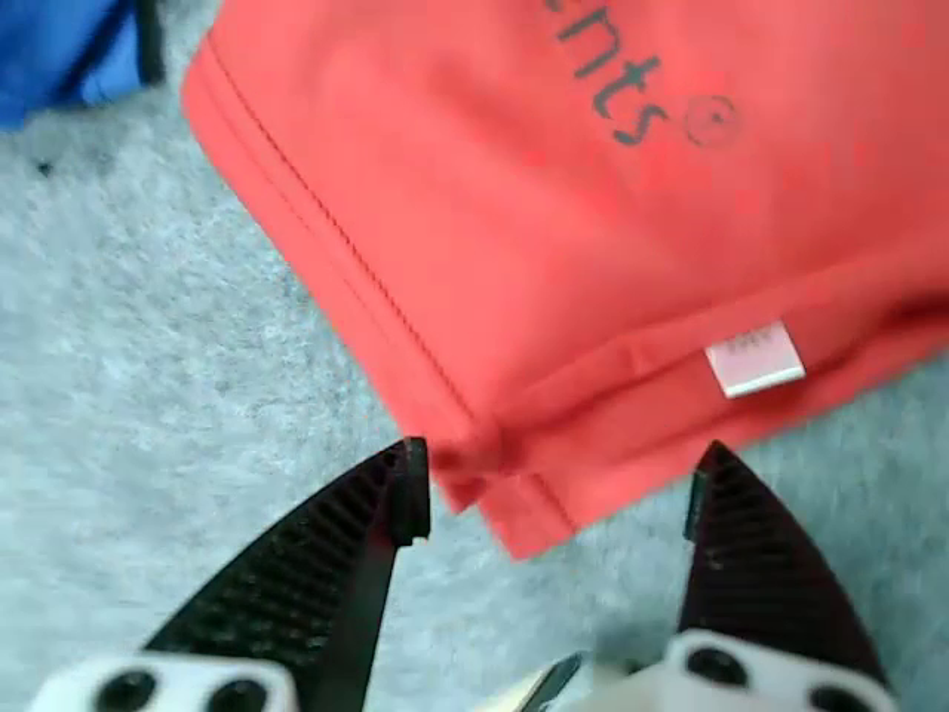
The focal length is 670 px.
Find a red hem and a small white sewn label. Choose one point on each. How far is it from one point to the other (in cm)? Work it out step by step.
Red hem: at (507, 512), depth ≈ 17.2 cm
Small white sewn label: at (755, 361), depth ≈ 14.8 cm
Offset in the image plane ≈ 6.5 cm
Depth offset = 17.2 - 14.8 = 2.4 cm
Distance = √(offset in the image plane² + depth offset²) = √(6.5² + 2.4²) = 6.9 cm
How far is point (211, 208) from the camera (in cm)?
18.5
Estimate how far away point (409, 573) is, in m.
0.193
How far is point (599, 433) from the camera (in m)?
0.157
